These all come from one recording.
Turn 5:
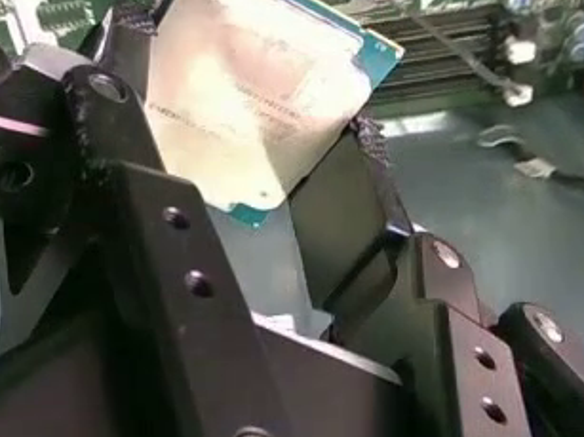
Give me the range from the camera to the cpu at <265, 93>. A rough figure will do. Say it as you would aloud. Fourteen centimetres
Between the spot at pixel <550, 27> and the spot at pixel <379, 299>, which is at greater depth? The spot at pixel <550, 27>
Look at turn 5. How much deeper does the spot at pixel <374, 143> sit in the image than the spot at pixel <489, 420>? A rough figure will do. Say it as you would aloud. Six centimetres
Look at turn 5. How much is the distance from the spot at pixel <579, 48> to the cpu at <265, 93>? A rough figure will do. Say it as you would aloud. Twenty-one centimetres
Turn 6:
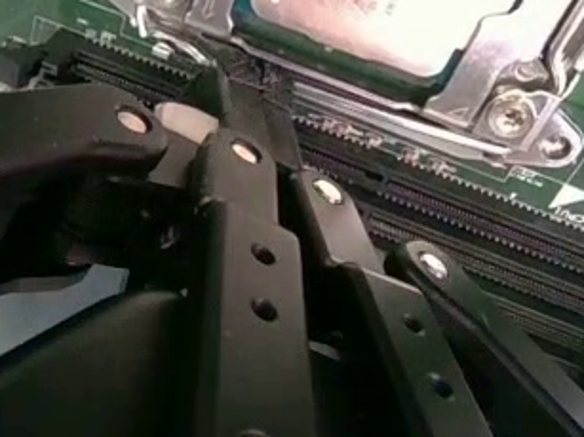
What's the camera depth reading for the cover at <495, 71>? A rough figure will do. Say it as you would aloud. Fourteen centimetres
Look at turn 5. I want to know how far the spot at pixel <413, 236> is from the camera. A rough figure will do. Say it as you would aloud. Thirteen centimetres
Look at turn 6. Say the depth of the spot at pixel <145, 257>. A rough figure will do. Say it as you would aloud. Eleven centimetres
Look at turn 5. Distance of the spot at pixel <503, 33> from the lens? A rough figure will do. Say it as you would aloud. Thirty centimetres
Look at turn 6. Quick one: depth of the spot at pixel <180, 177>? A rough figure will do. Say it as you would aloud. Eleven centimetres
